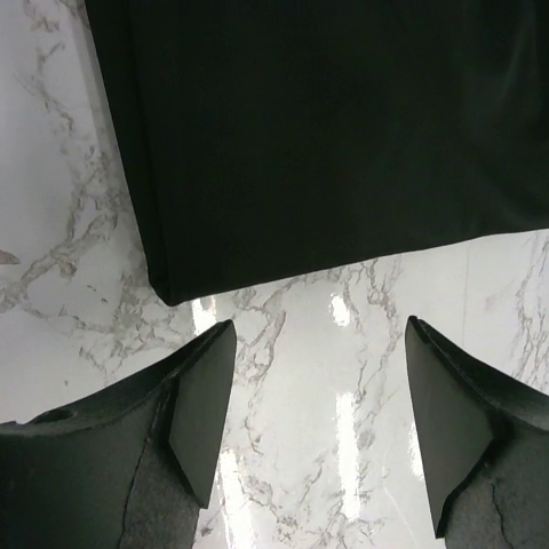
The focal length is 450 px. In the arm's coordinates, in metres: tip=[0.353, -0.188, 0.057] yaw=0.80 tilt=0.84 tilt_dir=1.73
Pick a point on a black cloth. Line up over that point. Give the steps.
Black cloth: at (300, 137)
Spot straight below the gripper: (254, 297)
Offset right in the image ≈ 0.013 m
Offset up in the image ≈ 0.064 m
Image right, in the arm's axes = (cos(yaw), sin(yaw)) = (cos(0.80), sin(0.80)) = (0.697, 0.717)
Image up, in the arm's axes = (-sin(yaw), cos(yaw)) = (-0.717, 0.697)
Move = offset right × image right + offset up × image up = 0.013 × (0.697, 0.717) + 0.064 × (-0.717, 0.697) = (-0.037, 0.054) m
Goal = tip + move = (0.353, -0.188) + (-0.037, 0.054) = (0.316, -0.134) m
Distance to move = √((-0.037)² + 0.054²) = 0.065 m
Lined up before moving (within 0.02 m)? 0.065 ≥ 0.02, so no
